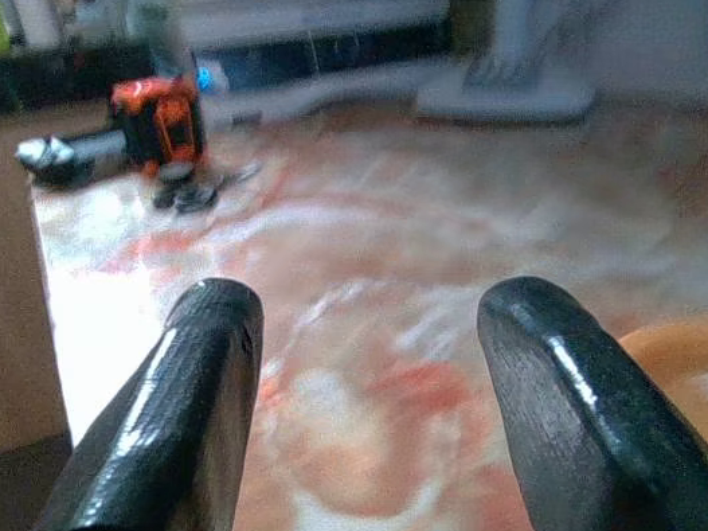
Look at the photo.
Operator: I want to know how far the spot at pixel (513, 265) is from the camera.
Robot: 35.7 centimetres
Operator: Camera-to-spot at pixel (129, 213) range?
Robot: 48.8 centimetres
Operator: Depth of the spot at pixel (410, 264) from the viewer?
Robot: 36.8 centimetres
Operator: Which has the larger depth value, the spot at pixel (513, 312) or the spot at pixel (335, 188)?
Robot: the spot at pixel (335, 188)
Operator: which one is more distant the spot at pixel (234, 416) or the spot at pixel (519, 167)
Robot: the spot at pixel (519, 167)
